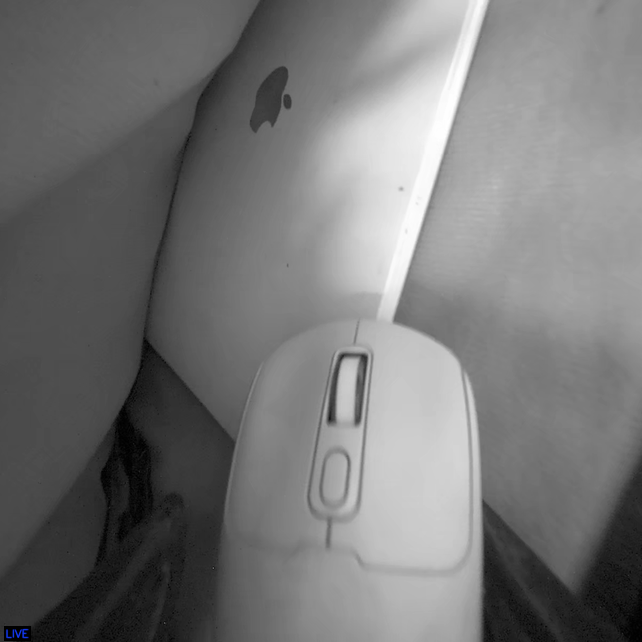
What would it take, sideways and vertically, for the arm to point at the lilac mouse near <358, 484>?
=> Right by 8 millimetres / up by 28 millimetres
